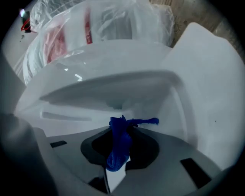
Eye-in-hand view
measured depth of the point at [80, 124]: 6.0 inches
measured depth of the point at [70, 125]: 5.8 inches
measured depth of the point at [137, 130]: 3.0 inches
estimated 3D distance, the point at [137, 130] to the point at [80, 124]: 7.0 inches
